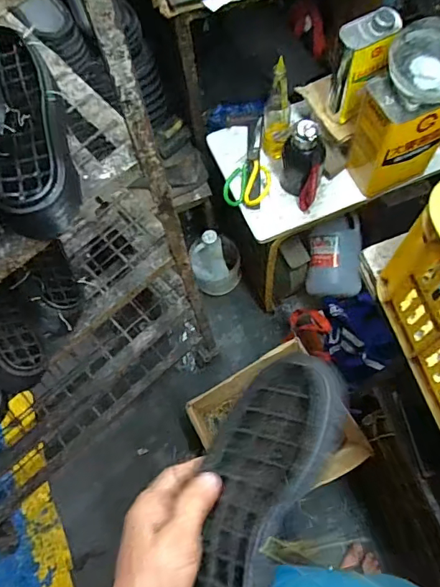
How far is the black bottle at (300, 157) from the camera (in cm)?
95.6
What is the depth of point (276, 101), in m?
0.926
